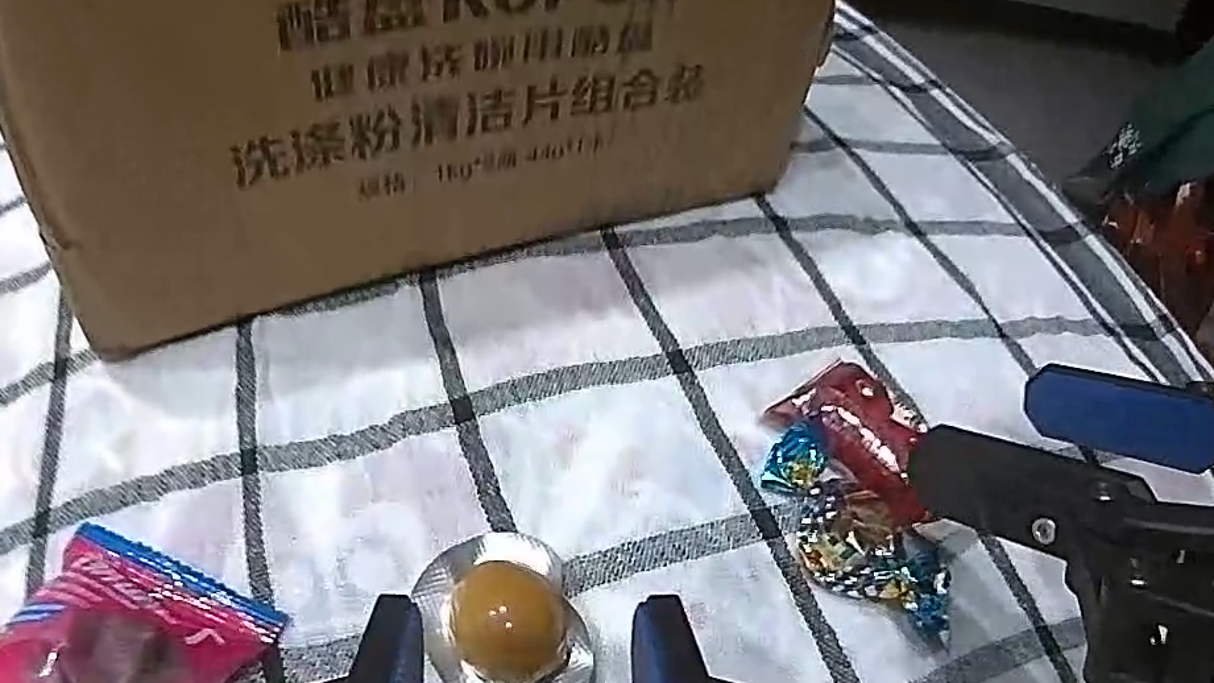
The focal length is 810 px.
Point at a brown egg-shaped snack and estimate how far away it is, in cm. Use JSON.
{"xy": [502, 608], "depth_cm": 16.1}
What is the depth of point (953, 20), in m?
2.207
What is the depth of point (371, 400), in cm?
21.0
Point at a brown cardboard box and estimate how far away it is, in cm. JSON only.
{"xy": [311, 7], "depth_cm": 15.7}
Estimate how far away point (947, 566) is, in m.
0.186
